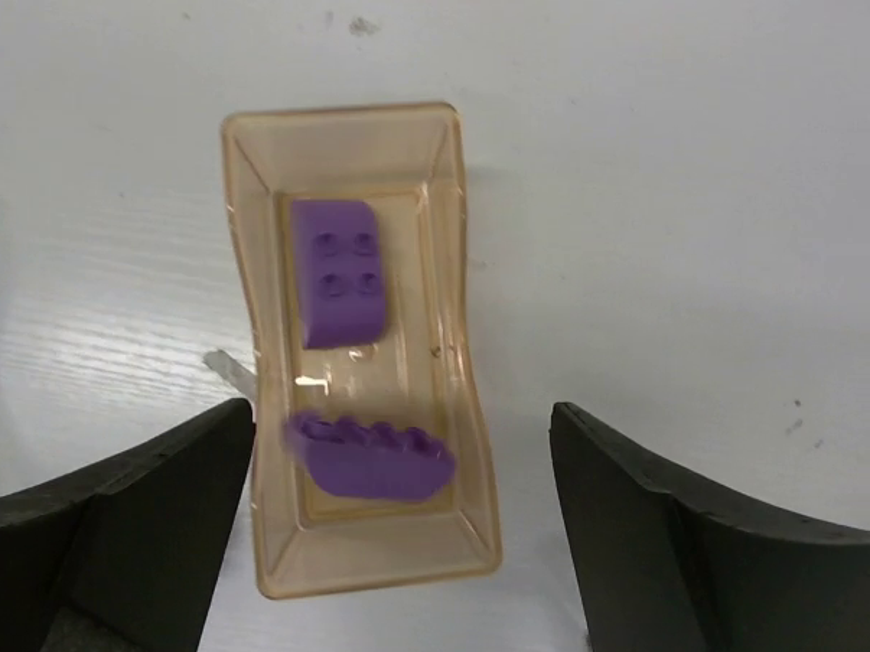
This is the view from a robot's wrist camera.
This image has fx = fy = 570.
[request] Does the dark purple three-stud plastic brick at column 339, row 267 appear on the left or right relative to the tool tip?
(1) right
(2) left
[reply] 2
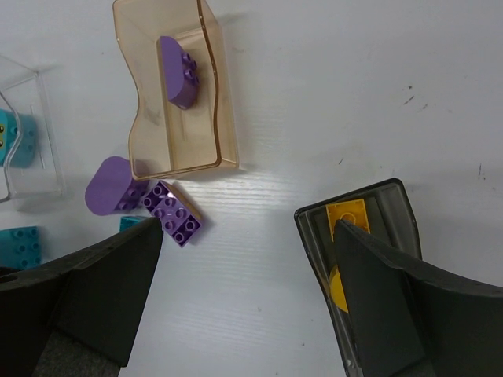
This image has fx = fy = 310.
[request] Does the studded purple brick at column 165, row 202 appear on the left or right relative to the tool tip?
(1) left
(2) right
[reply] 1
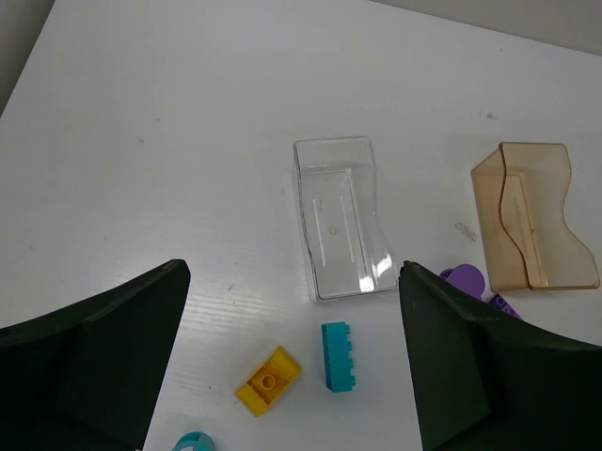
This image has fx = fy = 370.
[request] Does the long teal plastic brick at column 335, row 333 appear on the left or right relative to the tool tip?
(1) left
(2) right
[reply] 2
